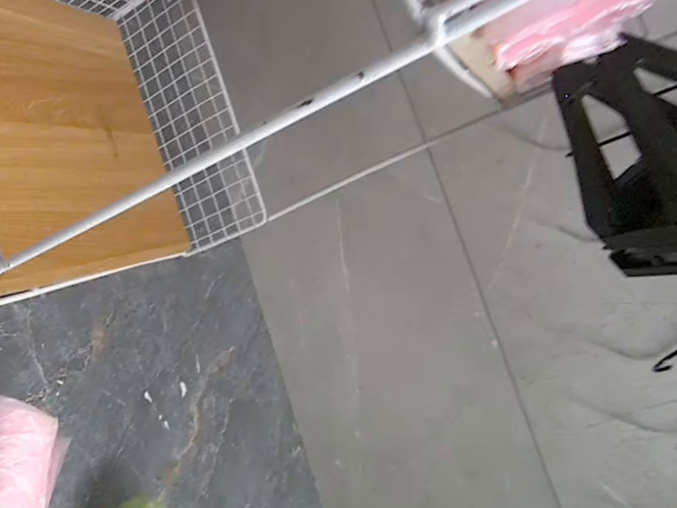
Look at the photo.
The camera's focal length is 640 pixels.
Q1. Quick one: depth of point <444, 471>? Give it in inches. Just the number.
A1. 26.2

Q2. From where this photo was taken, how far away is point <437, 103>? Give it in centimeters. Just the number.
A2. 66.6

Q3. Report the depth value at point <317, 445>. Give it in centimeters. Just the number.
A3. 69.8

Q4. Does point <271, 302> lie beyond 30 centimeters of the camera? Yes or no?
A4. Yes

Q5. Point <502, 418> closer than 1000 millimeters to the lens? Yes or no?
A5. Yes

